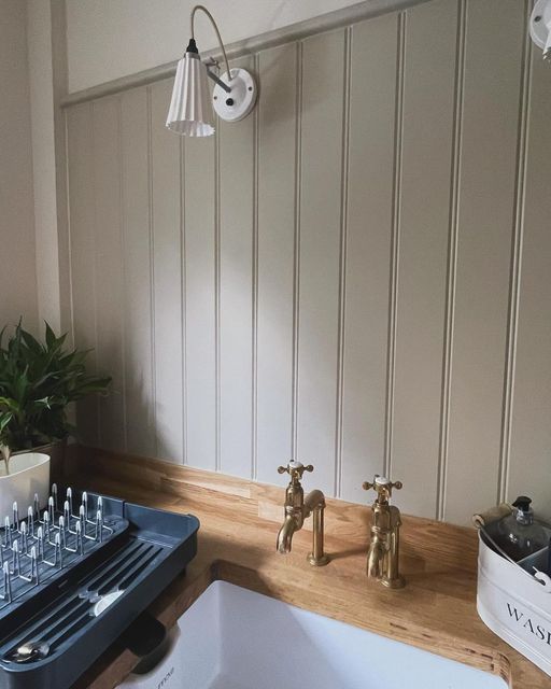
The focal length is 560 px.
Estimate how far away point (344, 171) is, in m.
1.053
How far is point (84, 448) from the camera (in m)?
1.416
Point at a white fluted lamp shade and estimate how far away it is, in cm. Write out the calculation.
Location: (191, 99)
Edge pixels: (189, 53), (192, 136)
Apparent size = sqrt((192 - 189)^2 + (136 - 53)^2) = 83 px
Real size: about 14.7 cm
Distance = focal length * real size / apparent size = 560 * 14.7 / 83 = 99.2 cm
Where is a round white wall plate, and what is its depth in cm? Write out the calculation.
Location: (236, 96)
Edge pixels: (224, 120), (245, 70)
Apparent size = sqrt((245 - 224)^2 + (120 - 70)^2) = 54 px
Real size: about 10.7 cm
Distance = focal length * real size / apparent size = 560 * 10.7 / 54 = 111.0 cm
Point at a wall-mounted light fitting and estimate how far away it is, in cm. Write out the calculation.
Location: (198, 94)
Edge pixels: (202, 136), (211, 14)
Apparent size = sqrt((211 - 202)^2 + (136 - 14)^2) = 122 px
Real size: about 22.0 cm
Distance = focal length * real size / apparent size = 560 * 22.0 / 122 = 101.0 cm
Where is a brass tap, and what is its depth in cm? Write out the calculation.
Location: (384, 535)
Edge pixels: (382, 476), (386, 586)
Apparent size = sqrt((386 - 382)^2 + (586 - 476)^2) = 110 px
Real size: about 18.8 cm
Distance = focal length * real size / apparent size = 560 * 18.8 / 110 = 95.7 cm
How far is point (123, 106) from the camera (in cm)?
126.5
